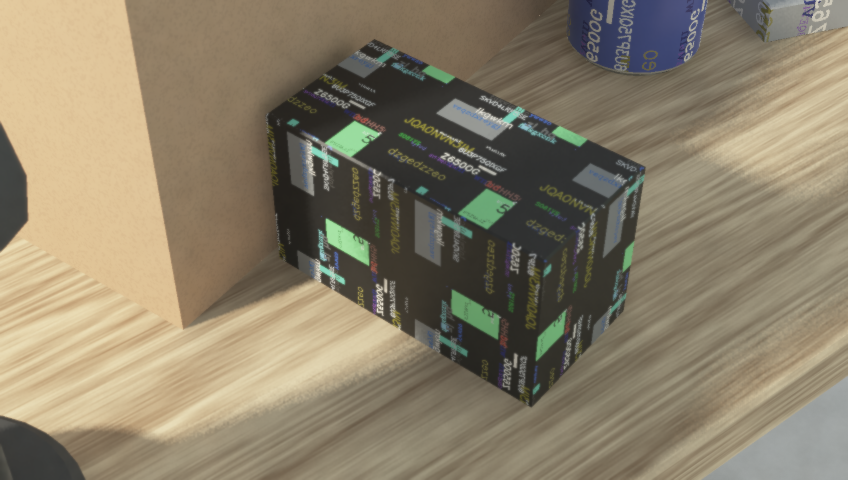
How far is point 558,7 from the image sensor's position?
682 millimetres

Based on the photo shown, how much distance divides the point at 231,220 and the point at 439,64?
14.3cm

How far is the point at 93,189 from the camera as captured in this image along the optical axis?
49.5 centimetres

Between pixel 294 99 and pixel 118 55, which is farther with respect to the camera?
pixel 294 99

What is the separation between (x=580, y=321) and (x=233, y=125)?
0.147 metres

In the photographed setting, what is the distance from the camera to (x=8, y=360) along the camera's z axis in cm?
50.6

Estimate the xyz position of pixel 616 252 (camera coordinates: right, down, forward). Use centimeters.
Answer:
(7.1, 0.5, 48.8)

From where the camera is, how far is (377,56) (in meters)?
0.521

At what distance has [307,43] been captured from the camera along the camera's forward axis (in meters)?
0.509

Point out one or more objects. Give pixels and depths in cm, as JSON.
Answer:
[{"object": "box", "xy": [454, 215], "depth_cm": 45.4}]

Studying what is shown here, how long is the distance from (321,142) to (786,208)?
0.214m

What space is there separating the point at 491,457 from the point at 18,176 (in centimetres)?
20.9

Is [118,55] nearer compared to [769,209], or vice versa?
[118,55]

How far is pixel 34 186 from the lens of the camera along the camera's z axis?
1.711 feet

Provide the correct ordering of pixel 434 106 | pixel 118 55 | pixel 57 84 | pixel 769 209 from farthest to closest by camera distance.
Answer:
pixel 769 209 > pixel 434 106 > pixel 57 84 > pixel 118 55

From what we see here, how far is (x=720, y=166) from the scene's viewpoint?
590 millimetres

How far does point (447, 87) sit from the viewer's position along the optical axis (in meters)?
0.506

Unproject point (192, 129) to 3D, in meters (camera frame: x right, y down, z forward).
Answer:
(-0.082, -0.039, 0.470)
